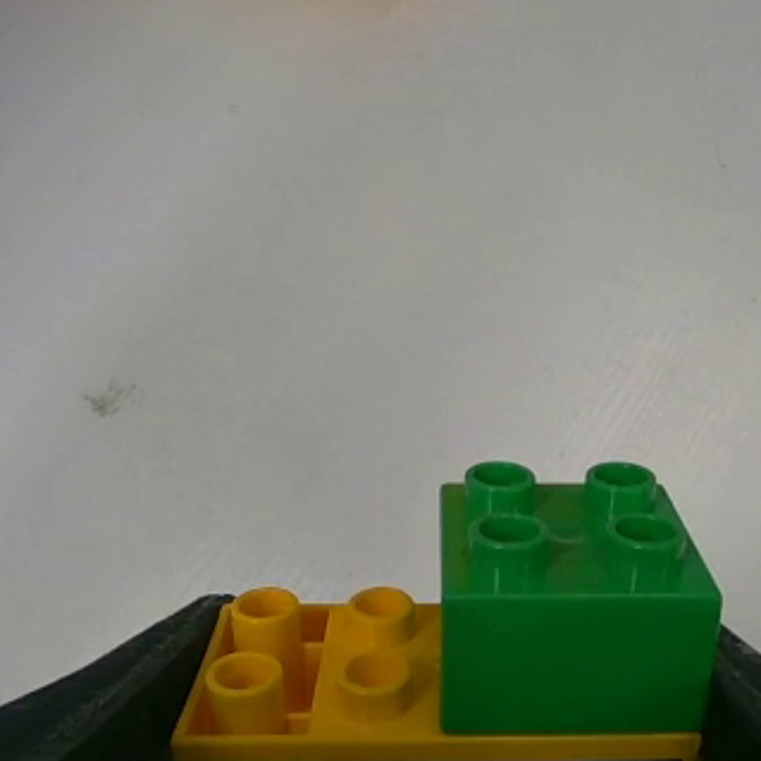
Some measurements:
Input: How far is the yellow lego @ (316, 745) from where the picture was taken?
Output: It's roughly 10.8 cm from the lens.
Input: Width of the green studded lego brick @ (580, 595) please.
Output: About 3.1 cm, judging by the image.
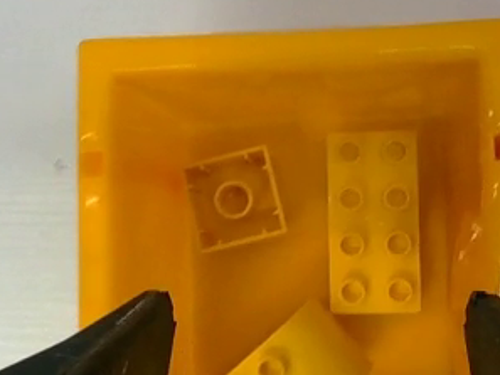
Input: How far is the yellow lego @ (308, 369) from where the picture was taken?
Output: It's roughly 21.4 cm from the lens.
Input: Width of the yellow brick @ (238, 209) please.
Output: About 3.1 cm, judging by the image.
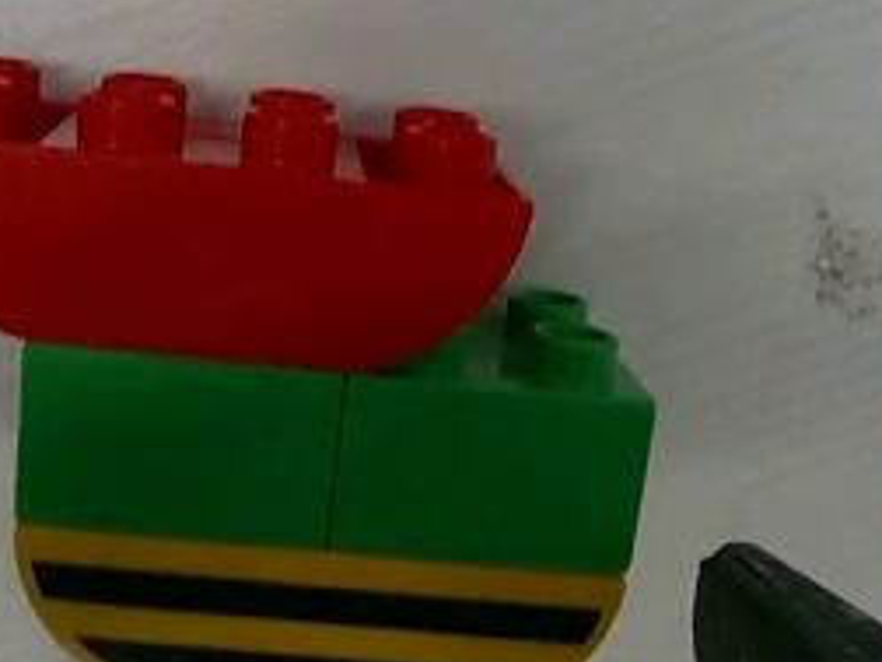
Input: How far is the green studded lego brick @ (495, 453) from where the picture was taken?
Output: It's roughly 13.6 cm from the lens.
